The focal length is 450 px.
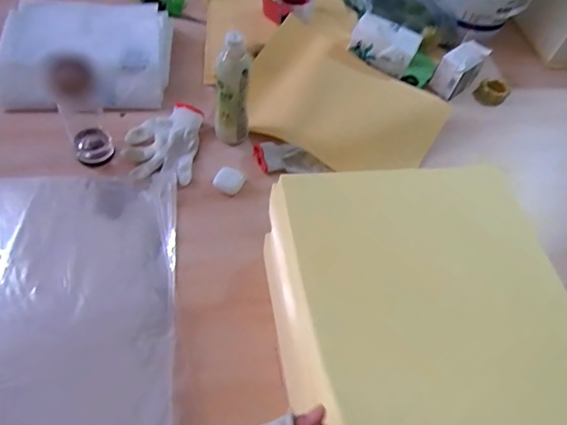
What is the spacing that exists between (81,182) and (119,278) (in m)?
0.21

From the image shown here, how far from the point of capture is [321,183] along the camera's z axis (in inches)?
21.95

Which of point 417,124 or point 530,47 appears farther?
point 530,47

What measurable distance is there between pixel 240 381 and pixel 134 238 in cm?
28.4

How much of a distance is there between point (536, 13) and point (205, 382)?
1157mm

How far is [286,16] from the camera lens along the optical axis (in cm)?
98.6

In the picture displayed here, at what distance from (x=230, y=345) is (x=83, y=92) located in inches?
22.06

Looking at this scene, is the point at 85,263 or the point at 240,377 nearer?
the point at 240,377

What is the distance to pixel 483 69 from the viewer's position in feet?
3.55

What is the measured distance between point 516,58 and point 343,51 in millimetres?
495

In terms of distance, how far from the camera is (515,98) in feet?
3.42

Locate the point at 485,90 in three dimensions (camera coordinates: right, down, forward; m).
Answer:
(0.467, -0.282, 1.028)

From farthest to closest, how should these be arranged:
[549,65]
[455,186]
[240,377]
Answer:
[549,65], [240,377], [455,186]

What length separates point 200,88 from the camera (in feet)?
3.11

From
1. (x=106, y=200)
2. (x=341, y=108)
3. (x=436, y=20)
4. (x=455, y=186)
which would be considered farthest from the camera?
(x=436, y=20)

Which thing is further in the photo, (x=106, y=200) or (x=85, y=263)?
(x=106, y=200)

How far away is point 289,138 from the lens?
86.3 cm

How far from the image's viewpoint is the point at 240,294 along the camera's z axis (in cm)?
70.1

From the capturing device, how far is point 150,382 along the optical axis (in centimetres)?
60.2

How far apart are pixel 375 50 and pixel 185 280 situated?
0.65 metres

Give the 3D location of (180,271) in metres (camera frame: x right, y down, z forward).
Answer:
(-0.159, 0.092, 0.703)

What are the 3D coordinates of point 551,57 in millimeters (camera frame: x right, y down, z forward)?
(688, -398, 1139)

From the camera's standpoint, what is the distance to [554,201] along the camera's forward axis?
879 mm
